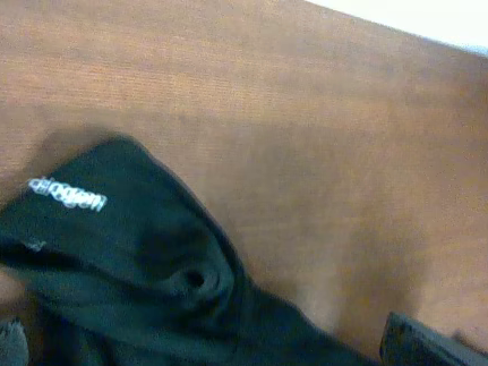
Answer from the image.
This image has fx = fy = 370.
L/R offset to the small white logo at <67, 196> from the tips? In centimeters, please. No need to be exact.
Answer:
8 centimeters left
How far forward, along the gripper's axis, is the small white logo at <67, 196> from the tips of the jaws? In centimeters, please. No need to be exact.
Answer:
11 centimeters
